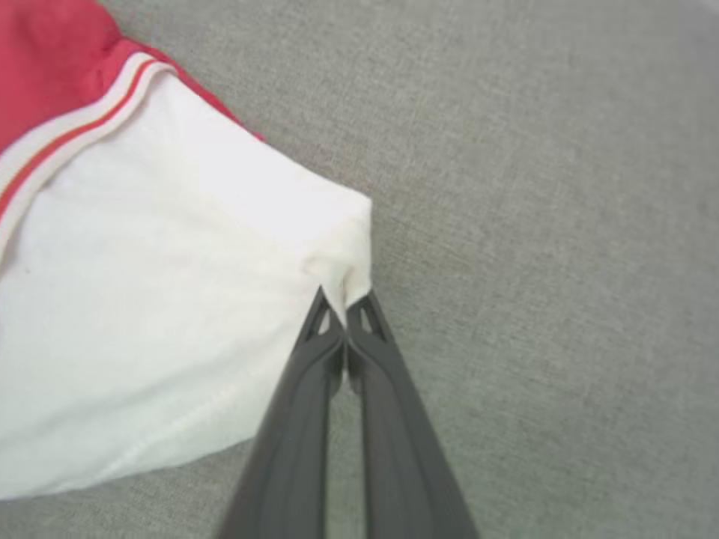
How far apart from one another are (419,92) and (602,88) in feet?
0.306

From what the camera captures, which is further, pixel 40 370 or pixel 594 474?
pixel 594 474

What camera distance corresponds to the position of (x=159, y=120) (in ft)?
0.444

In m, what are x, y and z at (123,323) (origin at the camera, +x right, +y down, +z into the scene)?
(-0.085, 0.019, 0.126)

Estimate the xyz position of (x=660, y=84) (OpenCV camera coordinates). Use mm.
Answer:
(152, -94, 183)

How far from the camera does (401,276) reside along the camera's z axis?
0.471ft

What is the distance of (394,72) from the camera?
0.517 ft

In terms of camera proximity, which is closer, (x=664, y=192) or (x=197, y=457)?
(x=197, y=457)

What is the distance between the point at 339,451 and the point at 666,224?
174mm

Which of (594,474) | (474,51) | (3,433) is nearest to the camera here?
(3,433)

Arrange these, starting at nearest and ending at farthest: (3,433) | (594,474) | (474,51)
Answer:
1. (3,433)
2. (594,474)
3. (474,51)

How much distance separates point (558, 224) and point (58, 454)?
21.1cm

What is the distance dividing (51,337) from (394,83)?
16.6 cm

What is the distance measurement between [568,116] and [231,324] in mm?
173

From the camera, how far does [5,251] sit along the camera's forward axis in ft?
0.401

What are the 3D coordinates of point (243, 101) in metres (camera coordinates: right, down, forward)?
(-0.047, -0.068, 0.145)

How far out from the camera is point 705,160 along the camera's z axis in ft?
0.585

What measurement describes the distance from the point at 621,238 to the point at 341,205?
124 mm

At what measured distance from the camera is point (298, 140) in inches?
5.71

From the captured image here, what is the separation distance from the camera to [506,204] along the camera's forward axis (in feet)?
0.509

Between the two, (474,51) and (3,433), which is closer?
(3,433)

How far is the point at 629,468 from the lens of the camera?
0.485 feet

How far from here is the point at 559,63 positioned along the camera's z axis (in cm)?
17.4
